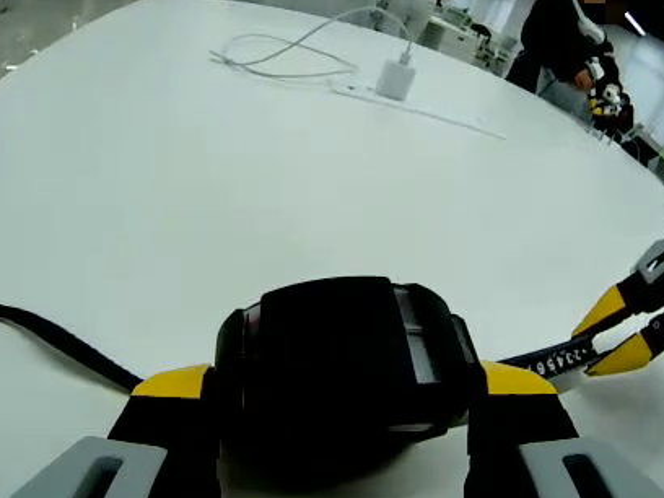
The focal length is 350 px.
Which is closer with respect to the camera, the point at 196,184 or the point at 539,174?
the point at 196,184

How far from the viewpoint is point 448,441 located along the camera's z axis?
0.151m

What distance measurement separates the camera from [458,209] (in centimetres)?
29.7

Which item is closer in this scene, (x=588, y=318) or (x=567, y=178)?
(x=588, y=318)

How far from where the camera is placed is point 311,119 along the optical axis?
33.8 centimetres

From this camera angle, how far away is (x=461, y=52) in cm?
289.3

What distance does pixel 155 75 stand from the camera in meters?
0.322

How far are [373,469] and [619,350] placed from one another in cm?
17.4

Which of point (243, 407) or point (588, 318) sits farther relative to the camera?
point (588, 318)

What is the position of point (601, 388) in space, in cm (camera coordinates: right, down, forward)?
(20.3, 11.6, 19.0)

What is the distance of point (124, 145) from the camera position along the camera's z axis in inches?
9.08

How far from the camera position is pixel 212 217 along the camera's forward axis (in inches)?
8.29

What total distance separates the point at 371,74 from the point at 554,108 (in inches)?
36.83

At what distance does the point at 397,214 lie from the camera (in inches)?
10.51

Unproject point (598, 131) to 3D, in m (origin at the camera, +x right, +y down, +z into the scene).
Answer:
(1.032, -0.430, 0.985)

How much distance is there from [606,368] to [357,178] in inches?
9.68

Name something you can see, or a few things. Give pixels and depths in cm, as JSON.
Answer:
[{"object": "plugged charger", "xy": [396, 77], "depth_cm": 41.7}, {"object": "black tape measure case", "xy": [344, 370], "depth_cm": 8.0}]

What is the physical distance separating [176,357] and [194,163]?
15.2cm
